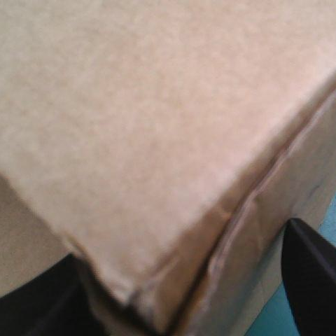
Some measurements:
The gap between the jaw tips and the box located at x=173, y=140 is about 56 mm.
